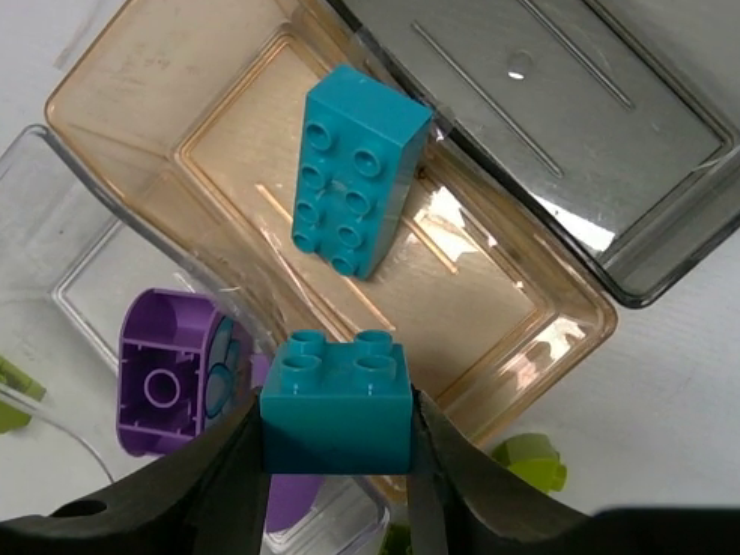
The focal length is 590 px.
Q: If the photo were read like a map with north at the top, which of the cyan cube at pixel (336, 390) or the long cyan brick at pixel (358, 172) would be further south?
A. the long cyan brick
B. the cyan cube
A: B
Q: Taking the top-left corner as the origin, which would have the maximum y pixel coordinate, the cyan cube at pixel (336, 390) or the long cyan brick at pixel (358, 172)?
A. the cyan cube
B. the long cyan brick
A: A
